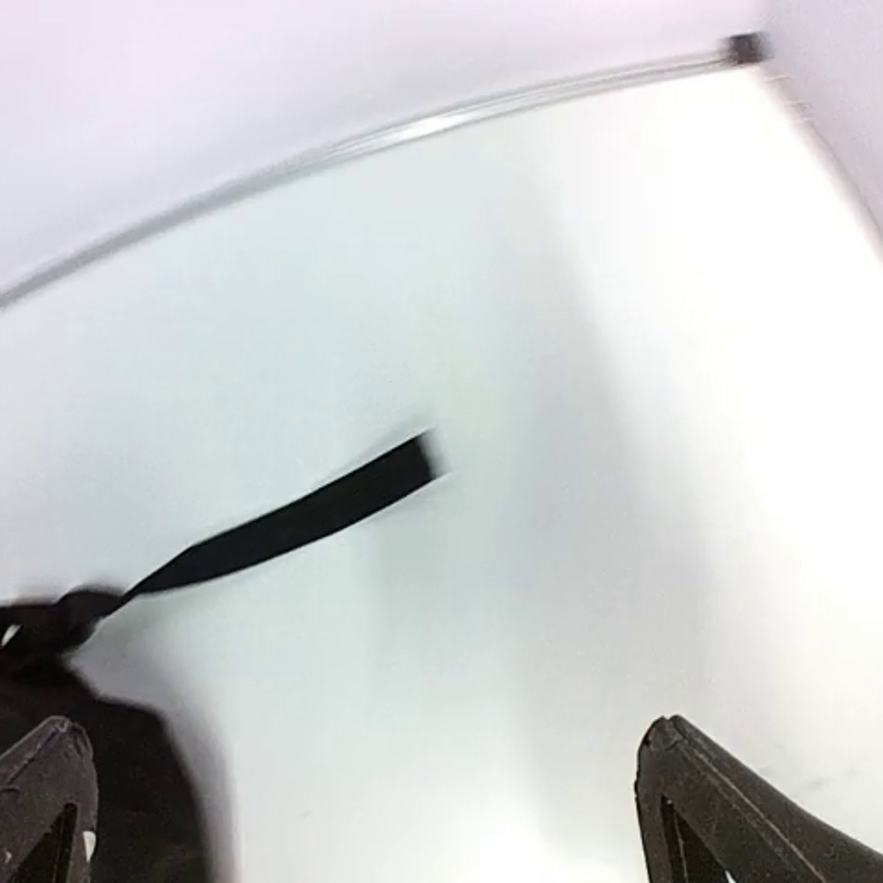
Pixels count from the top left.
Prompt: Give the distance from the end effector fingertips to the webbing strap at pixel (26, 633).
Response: 13.1 inches

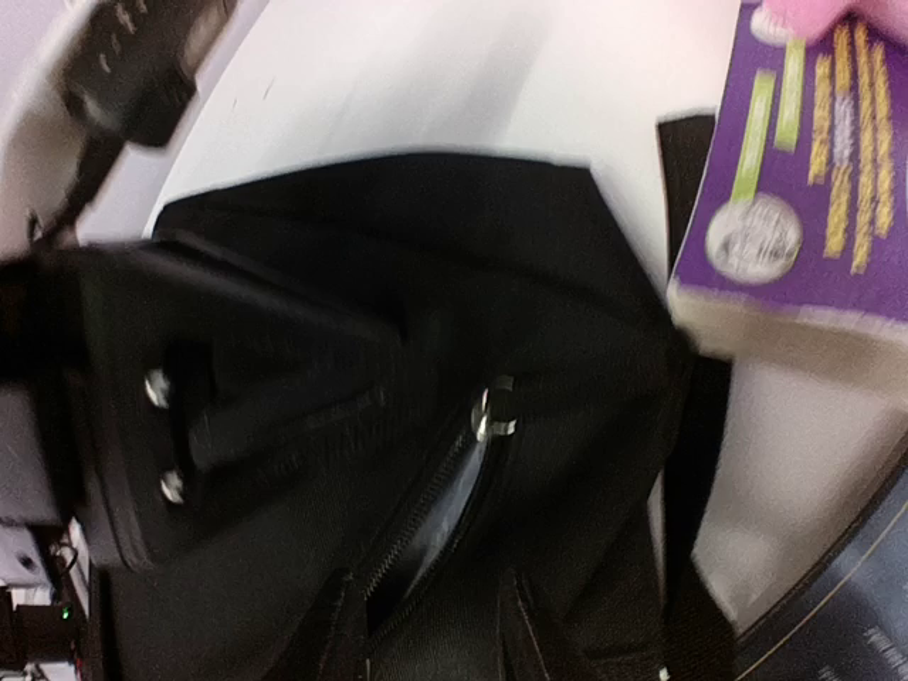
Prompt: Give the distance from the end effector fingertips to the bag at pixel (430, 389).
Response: 1.9 inches

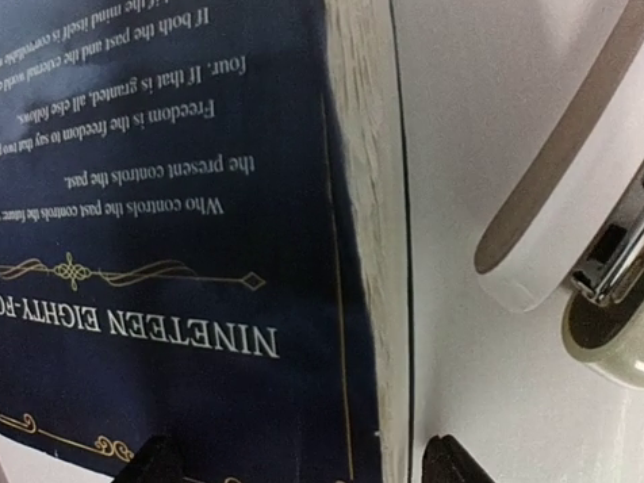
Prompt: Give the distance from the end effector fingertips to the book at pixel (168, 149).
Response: 2.8 inches

